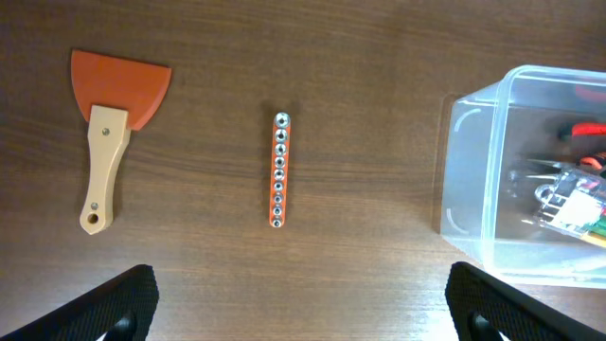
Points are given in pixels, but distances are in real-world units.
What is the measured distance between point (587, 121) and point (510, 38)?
13.9 centimetres

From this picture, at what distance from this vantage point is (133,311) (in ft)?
0.272

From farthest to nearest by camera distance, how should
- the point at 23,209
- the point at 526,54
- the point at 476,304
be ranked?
the point at 526,54 > the point at 23,209 > the point at 476,304

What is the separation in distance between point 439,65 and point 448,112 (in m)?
0.054

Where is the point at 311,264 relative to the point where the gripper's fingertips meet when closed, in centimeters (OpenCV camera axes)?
(1.0, 7.1, 25.1)

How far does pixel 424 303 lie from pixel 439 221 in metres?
0.099

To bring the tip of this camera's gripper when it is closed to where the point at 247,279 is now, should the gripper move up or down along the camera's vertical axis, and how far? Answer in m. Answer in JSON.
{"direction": "down", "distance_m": 0.086}

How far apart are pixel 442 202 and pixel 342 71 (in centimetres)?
18.9

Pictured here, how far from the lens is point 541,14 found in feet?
1.180

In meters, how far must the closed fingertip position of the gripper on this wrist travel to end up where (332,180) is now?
0.252

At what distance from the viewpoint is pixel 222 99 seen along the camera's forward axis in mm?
330

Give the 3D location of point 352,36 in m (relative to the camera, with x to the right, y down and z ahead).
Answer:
(0.055, -0.150, 0.340)

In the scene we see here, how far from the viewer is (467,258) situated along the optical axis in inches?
14.28

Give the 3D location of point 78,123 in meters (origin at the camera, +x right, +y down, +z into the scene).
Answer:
(-0.235, -0.050, 0.318)

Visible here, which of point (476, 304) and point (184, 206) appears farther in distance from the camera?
point (184, 206)

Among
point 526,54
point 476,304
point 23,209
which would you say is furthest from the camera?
point 526,54

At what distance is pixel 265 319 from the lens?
34.3cm

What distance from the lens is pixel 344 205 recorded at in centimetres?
34.6

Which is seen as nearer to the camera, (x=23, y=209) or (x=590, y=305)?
(x=23, y=209)

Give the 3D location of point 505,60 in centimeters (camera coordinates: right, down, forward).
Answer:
(23.7, -13.1, 35.8)

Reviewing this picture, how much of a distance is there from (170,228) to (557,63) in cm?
48.6

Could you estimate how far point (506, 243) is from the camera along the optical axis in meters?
0.366

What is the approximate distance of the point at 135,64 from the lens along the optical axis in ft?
1.035

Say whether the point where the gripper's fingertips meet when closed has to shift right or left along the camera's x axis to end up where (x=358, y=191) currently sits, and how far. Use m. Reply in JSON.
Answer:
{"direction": "right", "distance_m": 0.063}

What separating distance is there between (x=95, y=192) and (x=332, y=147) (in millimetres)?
249

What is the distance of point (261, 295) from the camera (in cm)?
34.2

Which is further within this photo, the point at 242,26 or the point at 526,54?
the point at 526,54
